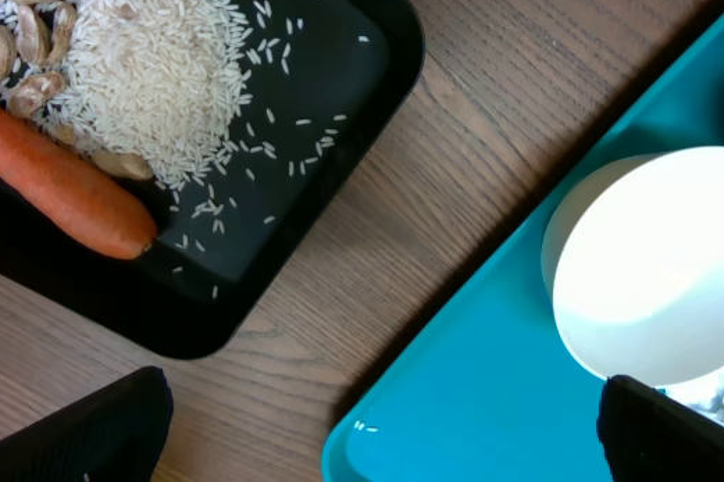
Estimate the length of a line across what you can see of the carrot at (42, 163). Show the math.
Physical size: about 2.5 cm
Opposite edges: (21, 194), (56, 145)
Size in the image = sqrt((56 - 21)^2 + (194 - 145)^2) = 60 px
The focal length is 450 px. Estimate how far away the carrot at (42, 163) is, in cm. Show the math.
Depth = focal length * physical size / size in the image = 450 * 2.5 / 60 = 18.8 cm
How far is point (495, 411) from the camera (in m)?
0.28
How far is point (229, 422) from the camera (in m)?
0.27
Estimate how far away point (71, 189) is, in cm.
19.5
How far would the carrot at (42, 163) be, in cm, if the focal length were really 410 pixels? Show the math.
Depth = focal length * physical size / size in the image = 410 * 2.5 / 60 = 17.1 cm
